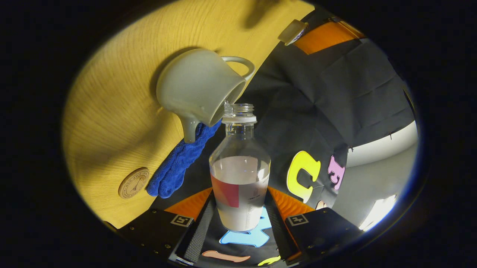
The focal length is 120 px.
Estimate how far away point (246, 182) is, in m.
0.089
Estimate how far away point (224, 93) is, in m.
0.069
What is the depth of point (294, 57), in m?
0.510
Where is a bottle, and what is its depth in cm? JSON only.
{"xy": [239, 160], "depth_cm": 9.2}
